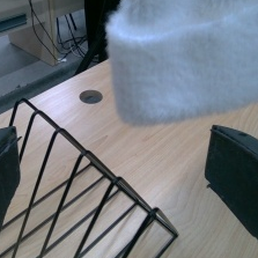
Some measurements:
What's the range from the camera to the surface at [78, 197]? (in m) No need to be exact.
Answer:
0.35m
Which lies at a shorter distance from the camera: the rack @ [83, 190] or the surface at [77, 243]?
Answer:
the surface at [77, 243]
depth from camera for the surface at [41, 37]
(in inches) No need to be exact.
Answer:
64in
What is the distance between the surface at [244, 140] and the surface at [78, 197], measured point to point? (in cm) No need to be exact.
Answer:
30cm
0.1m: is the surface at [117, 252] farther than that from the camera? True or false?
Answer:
true
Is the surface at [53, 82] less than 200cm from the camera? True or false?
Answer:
true
